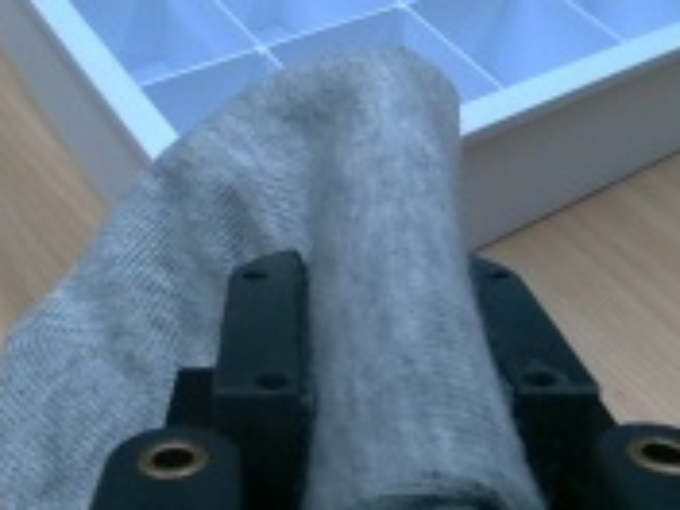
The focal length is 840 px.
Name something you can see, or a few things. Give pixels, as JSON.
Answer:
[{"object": "white divided tray", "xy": [643, 90]}, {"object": "rolled grey cloth", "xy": [334, 245]}]

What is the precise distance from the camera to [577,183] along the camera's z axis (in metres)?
0.312

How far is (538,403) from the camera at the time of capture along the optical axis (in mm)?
76

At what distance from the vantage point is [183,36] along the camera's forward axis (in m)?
0.319

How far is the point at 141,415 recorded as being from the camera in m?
0.111

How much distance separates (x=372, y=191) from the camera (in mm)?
95

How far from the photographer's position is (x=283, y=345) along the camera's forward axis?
0.081 m

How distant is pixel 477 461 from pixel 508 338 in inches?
0.83

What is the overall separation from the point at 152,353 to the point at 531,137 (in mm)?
171

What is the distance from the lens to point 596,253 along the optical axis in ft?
1.025

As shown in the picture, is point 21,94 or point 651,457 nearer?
point 651,457

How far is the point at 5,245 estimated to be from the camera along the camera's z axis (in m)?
0.278

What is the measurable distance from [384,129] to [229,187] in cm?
2.7

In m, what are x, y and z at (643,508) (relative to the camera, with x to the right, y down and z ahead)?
(0.022, 0.019, 0.063)

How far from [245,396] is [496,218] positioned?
0.227 metres

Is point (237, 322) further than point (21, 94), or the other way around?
point (21, 94)

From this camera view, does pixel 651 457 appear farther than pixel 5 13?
No

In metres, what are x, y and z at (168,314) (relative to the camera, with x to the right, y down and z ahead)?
(-0.024, 0.008, 0.117)
